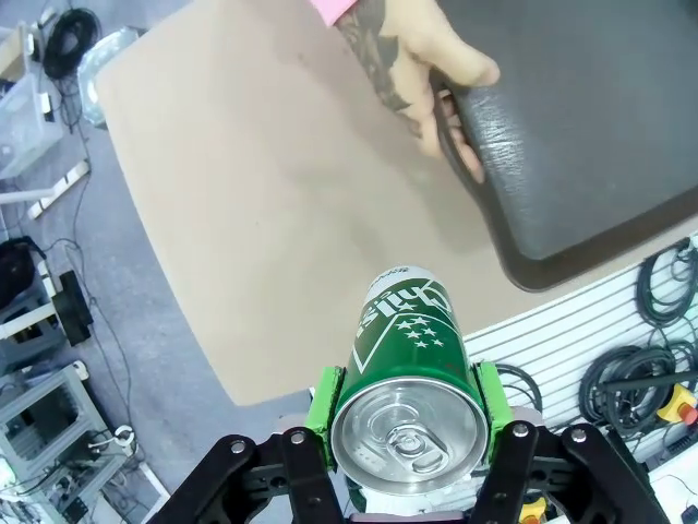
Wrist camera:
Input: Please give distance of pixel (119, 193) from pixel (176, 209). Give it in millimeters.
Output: It comes to 1221 millimeters.
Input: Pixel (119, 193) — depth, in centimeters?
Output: It's roughly 145.3 centimeters from the lens.
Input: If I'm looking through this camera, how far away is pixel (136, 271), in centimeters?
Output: The camera is 153.9 centimeters from pixel (136, 271).
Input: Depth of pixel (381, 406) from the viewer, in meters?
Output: 0.116 meters, roughly.
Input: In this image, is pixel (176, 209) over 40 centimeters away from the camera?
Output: Yes
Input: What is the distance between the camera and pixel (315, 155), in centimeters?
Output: 48.2 centimeters from the camera.
